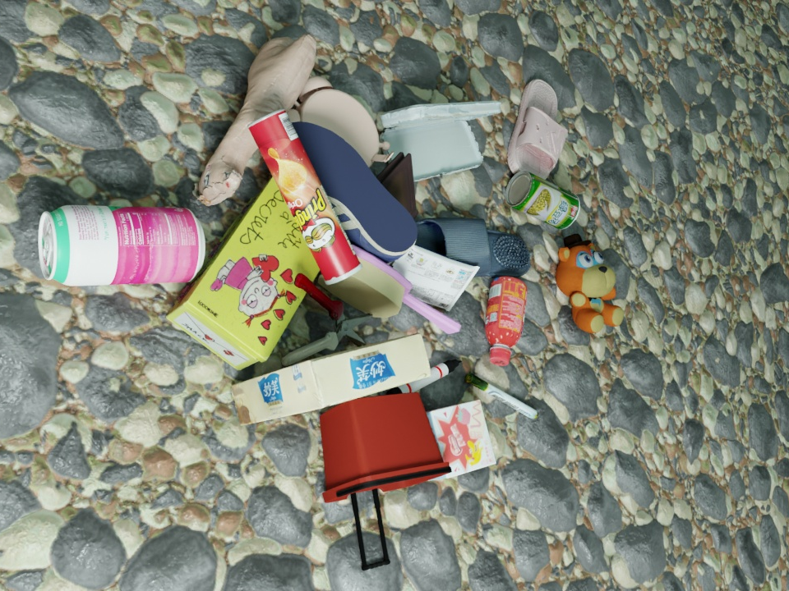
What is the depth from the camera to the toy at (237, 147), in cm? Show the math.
Edges: (297, 38), (213, 205)
Physical size across the view ≈ 24.9 cm
Size in pixels = sqrt((297 - 213)^2 + (205 - 38)^2) = 187 px
Focal length ≈ 750 px
Depth = focal length * physical size / size in pixels = 750 * 24.9 / 187 = 99.9 cm
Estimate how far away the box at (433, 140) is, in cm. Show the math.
Edges: (382, 137), (501, 110)
Physical size across the view ≈ 19.3 cm
Size in pixels = sqrt((501 - 382)^2 + (137 - 110)^2) = 122 px
Depth = focal length * physical size / size in pixels = 750 * 19.3 / 122 = 118.6 cm
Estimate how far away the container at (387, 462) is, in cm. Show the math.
Edges: (385, 394), (385, 564)
Physical size across the view ≈ 21.5 cm
Size in pixels = 564 - 394 = 170 px
Depth = focal length * physical size / size in pixels = 750 * 21.5 / 170 = 94.9 cm
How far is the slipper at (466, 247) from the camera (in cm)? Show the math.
Edges: (417, 221), (528, 269)
Physical size across the view ≈ 19.0 cm
Size in pixels = sqrt((528 - 417)^2 + (269 - 221)^2) = 121 px
Depth = focal length * physical size / size in pixels = 750 * 19.0 / 121 = 117.8 cm
